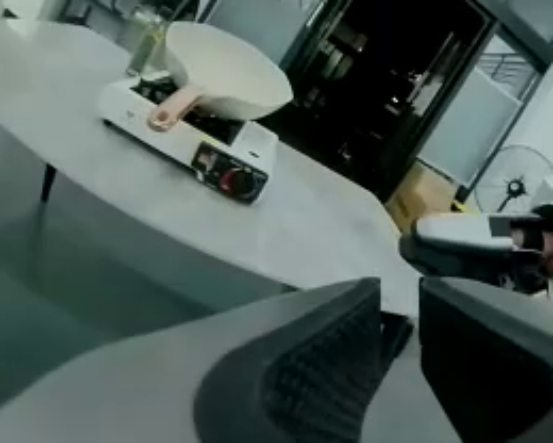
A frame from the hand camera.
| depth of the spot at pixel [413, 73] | 2926 mm |
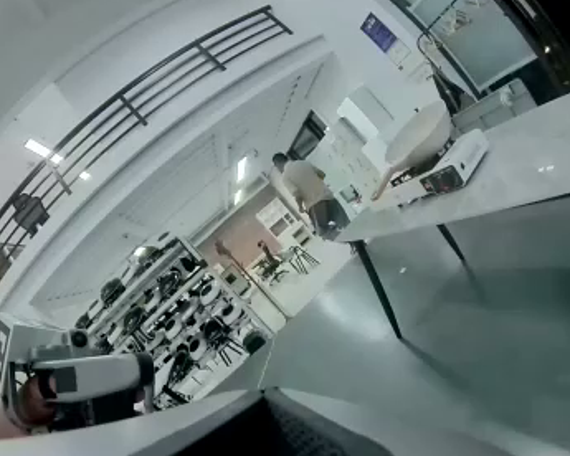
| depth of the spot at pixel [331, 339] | 1985 mm |
